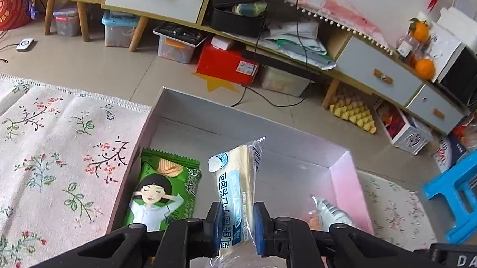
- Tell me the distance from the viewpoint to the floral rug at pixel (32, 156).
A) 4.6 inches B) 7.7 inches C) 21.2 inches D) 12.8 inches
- B)
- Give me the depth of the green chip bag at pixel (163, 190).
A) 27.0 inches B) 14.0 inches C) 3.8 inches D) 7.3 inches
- D)
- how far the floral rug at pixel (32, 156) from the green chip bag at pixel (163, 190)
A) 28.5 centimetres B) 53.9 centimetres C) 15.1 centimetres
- C)
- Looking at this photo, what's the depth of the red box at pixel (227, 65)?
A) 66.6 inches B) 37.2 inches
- B)
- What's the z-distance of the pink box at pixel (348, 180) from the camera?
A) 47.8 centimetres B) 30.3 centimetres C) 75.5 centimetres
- B)
